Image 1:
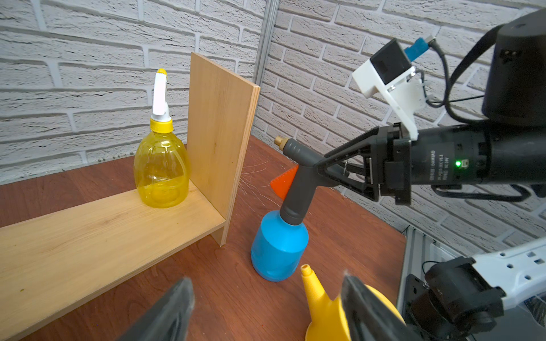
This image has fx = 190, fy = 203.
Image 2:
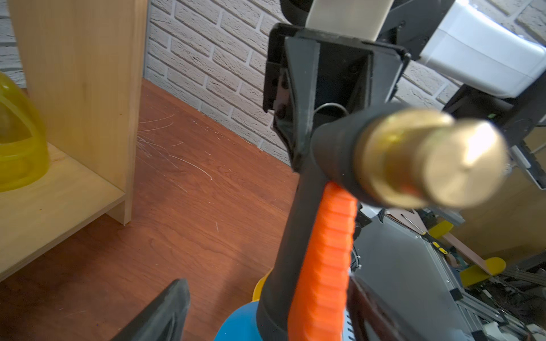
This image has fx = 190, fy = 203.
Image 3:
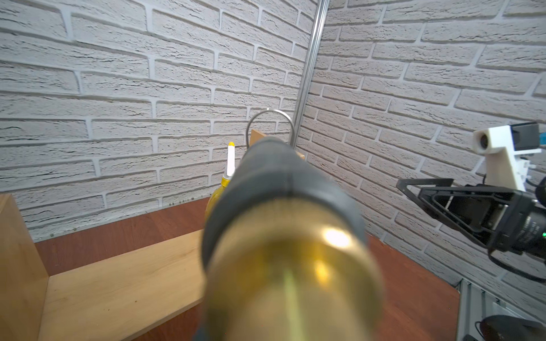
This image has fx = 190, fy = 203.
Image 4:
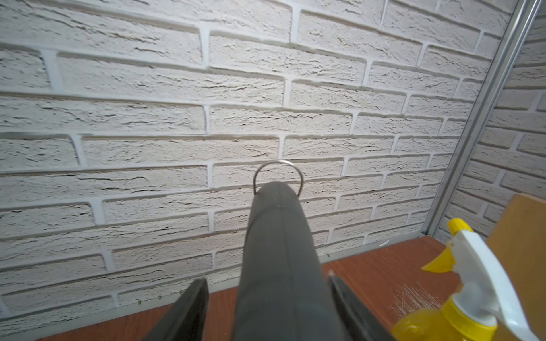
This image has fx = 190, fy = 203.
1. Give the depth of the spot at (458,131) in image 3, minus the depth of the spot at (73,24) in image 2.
34.9 centimetres
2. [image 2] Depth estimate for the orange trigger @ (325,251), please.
7.4 centimetres
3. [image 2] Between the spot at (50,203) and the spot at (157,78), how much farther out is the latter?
48.1 centimetres
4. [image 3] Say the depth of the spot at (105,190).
51.2 centimetres
